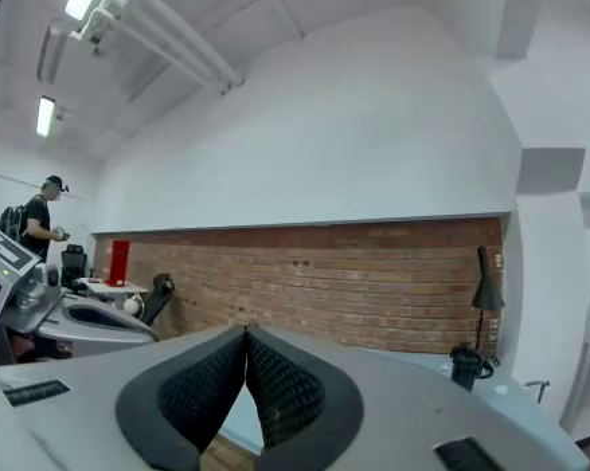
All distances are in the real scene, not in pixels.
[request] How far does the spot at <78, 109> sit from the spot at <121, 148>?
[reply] The distance separating the spot at <121, 148> and the spot at <78, 109> is roughly 4 ft.
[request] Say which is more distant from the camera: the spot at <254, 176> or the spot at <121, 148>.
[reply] In terms of distance to the camera, between the spot at <254, 176> and the spot at <121, 148> the larger belongs to the spot at <121, 148>.
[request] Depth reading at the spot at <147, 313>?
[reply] Along the camera's viewing axis, the spot at <147, 313> is 4 ft out.
